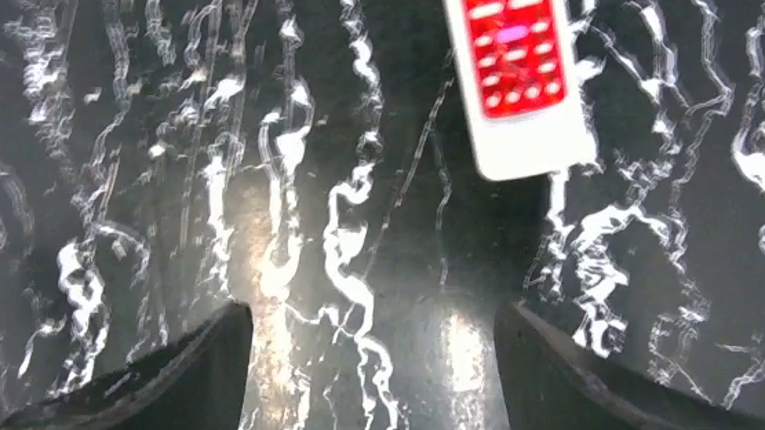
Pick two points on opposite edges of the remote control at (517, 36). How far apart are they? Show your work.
Actual size ≈ 5.4 cm
Edge pixels: (454, 49), (566, 27)
Size in the image = sqrt((566 - 454)^2 + (49 - 27)^2) = 114 px
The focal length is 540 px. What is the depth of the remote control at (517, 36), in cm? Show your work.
Distance from the camera = focal length * actual size / size in the image = 540 * 5.4 / 114 = 25.6 cm
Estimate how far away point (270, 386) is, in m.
0.329
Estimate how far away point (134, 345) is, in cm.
33.6
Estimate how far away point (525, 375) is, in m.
0.120
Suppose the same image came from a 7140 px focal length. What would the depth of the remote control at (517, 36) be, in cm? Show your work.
Distance from the camera = focal length * actual size / size in the image = 7140 * 5.4 / 114 = 338.2 cm
